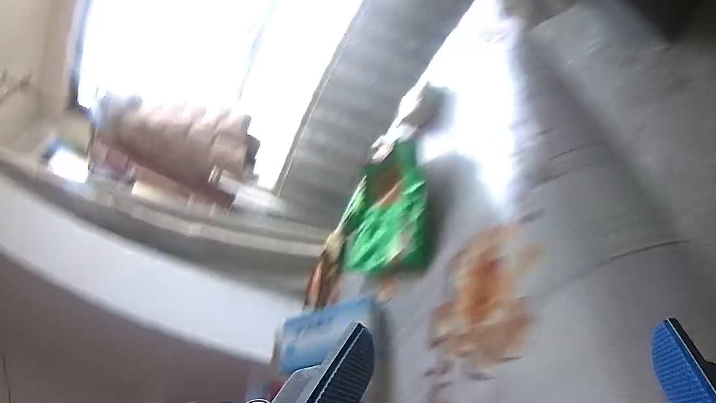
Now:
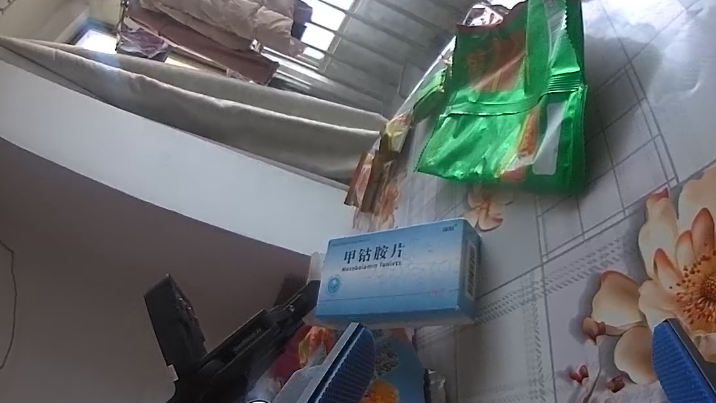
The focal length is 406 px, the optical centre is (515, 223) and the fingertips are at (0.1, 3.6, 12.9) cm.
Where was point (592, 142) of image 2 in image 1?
[435, 229]
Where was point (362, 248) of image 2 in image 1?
[309, 323]
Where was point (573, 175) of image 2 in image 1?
[423, 252]
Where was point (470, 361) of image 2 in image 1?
[383, 387]
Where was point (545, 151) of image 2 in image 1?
[407, 241]
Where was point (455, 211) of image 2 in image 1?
[371, 293]
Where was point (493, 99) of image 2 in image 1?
[388, 212]
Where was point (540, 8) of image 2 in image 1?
[408, 143]
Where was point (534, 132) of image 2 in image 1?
[405, 229]
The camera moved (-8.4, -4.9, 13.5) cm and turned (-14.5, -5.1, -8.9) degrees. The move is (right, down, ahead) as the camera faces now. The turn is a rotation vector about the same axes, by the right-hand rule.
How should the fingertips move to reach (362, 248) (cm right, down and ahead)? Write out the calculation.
Same point in image 1: (309, 323)
Lens distortion: too large to triangulate
Depth by eye ≈ 30.2 cm
Right of the camera ≈ -12.0 cm
Down from the camera ≈ 2.0 cm
From the fingertips = (right, down, depth) - fingertips = (-12.0, 2.0, 30.2) - (0.1, 3.6, 12.9) = (-12.1, -1.6, 17.3) cm
Would closing now pinch that exact spot? no
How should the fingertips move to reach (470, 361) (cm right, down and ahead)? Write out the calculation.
Same point in image 1: (383, 387)
Lens distortion: too large to triangulate
Depth by eye ≈ 27.8 cm
Right of the camera ≈ -3.2 cm
Down from the camera ≈ 9.9 cm
From the fingertips = (right, down, depth) - fingertips = (-3.2, 9.9, 27.8) - (0.1, 3.6, 12.9) = (-3.3, 6.3, 14.9) cm
Would closing now pinch that exact spot? no
